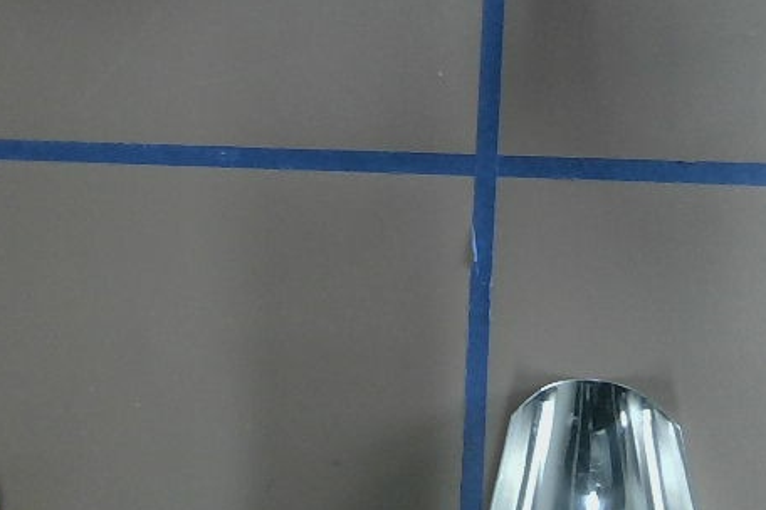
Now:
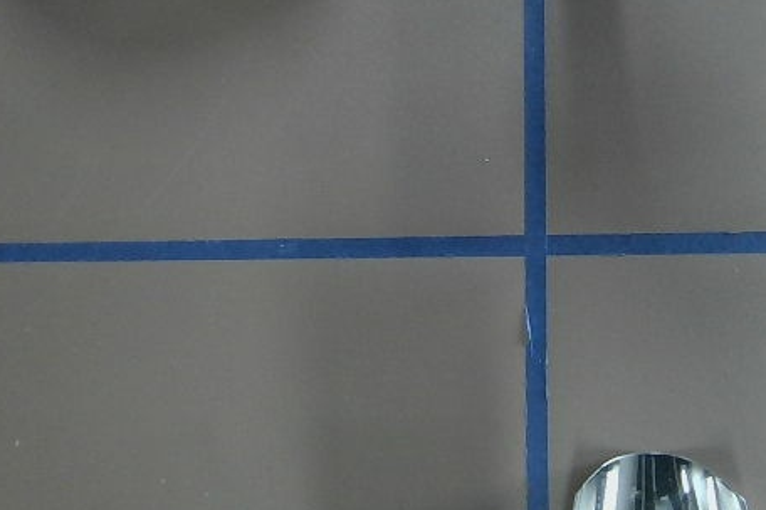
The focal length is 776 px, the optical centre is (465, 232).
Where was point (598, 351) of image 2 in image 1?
[544, 276]
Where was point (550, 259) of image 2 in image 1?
[499, 180]
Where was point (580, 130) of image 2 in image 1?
[538, 47]
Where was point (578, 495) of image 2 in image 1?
[514, 418]
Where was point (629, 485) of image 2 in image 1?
[566, 411]
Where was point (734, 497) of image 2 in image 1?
[671, 426]
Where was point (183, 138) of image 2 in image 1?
[122, 35]
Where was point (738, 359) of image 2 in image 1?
[683, 290]
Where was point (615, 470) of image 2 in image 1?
[553, 395]
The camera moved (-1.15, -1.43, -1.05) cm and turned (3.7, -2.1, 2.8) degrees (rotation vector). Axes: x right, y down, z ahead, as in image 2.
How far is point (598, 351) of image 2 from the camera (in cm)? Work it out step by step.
Same point in image 1: (544, 276)
Lens distortion: small
Corrected for the turn = (544, 276) rotated by (-3.7, 2.1, -2.8) degrees = (577, 322)
Disparity in y = 322 - 351 = -29 px
Pixels from centre = 322 - 232 = 90 px
Depth = (focal length * move down - pixels from centre * move ahead) / disparity = (776 * (-1.43) - 90 * (-1.05)) / (-29) = (-1109.68 - (-94.5)) / (-29) = -1015.18 / (-29) = 35.0 cm
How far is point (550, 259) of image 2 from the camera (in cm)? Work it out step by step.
Same point in image 1: (499, 180)
Lens distortion: small
Corrected for the turn = (499, 180) rotated by (-3.7, 2.1, -2.8) degrees = (526, 228)
Disparity in y = 228 - 259 = -31 px
Pixels from centre = 228 - 232 = -4 px
Depth = (focal length * move down - pixels from centre * move ahead) / disparity = (776 * (-1.43) - (-4) * (-1.05)) / (-31) = (-1109.68 - 4.2) / (-31) = -1113.88 / (-31) = 35.9 cm
